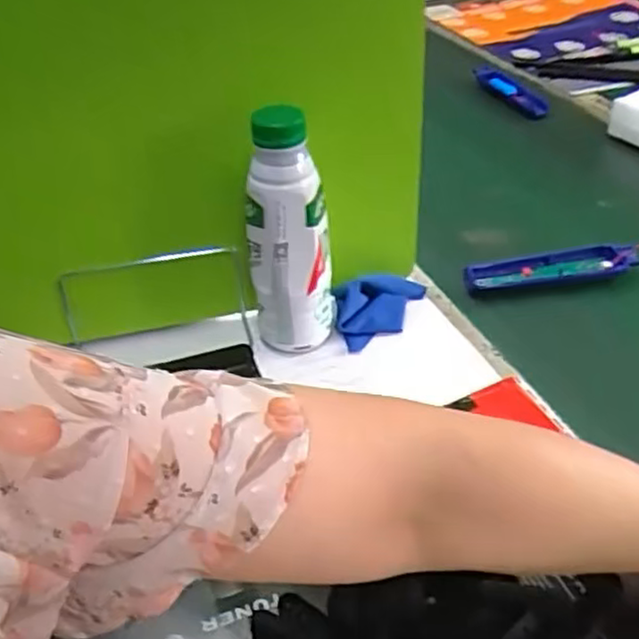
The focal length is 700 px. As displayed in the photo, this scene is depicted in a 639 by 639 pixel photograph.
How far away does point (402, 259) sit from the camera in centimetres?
66.2

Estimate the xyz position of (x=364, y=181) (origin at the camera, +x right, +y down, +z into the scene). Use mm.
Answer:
(38, -117, 594)

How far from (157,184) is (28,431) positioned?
41.2 centimetres

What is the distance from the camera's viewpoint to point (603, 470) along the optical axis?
33.6 cm

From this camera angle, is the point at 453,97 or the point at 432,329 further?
the point at 453,97

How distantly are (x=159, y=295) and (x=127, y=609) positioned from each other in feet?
1.248

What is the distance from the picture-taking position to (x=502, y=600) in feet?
1.275

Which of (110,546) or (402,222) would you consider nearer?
(110,546)

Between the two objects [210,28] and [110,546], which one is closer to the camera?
[110,546]

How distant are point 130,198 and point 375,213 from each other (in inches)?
8.58

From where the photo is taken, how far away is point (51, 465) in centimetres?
24.0

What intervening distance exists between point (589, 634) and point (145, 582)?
0.239m

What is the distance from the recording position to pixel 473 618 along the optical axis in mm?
376

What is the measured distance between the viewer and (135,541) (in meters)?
0.273

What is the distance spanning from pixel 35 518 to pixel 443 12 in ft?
4.821

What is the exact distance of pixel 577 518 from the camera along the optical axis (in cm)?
33.1

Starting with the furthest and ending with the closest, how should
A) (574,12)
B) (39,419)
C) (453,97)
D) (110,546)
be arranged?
1. (574,12)
2. (453,97)
3. (110,546)
4. (39,419)

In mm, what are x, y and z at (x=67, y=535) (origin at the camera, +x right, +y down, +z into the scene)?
(-90, 77, 251)

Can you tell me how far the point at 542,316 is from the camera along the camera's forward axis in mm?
656

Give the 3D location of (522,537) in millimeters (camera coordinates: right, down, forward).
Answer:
(95, 102, 330)

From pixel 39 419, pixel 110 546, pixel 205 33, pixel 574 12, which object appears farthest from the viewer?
pixel 574 12

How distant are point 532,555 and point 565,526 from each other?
0.022 m

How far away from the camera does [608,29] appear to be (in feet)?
4.266
